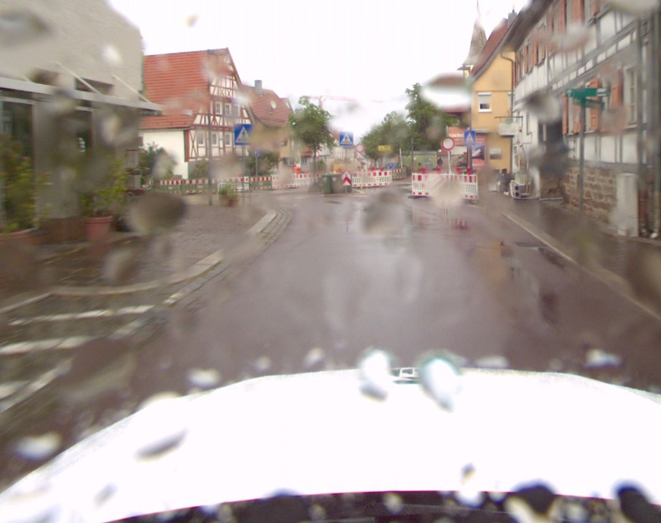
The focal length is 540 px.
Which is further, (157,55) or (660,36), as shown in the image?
(157,55)

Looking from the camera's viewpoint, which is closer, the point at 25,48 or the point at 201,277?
the point at 201,277

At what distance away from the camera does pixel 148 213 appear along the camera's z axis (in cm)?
1262

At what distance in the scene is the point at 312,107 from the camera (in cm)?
3128

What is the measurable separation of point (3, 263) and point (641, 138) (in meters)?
10.8

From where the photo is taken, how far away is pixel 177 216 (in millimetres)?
15136

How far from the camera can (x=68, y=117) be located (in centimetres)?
1070

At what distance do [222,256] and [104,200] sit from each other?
476cm

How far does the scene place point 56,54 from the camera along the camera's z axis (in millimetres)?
10181

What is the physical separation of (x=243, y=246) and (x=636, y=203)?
7.54 metres

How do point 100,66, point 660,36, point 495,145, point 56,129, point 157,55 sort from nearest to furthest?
point 660,36 < point 56,129 < point 100,66 < point 495,145 < point 157,55

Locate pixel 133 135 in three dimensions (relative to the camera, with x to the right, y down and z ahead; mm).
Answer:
(-4477, -2956, 12901)

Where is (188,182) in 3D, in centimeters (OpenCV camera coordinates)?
(-906, -538, 3678)

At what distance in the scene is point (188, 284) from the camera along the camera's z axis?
733 cm

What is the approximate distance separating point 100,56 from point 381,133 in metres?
45.9

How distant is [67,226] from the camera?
10960 mm

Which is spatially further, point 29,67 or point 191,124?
point 191,124

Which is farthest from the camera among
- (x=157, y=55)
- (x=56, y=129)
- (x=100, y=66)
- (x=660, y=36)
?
(x=157, y=55)

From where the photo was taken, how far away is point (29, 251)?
32.1ft

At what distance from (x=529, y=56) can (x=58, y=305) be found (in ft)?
63.2

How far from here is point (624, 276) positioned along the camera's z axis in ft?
21.8

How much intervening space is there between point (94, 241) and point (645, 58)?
35.5ft

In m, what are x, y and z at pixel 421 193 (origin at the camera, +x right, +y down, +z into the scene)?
(4.02, -2.92, 22.71)
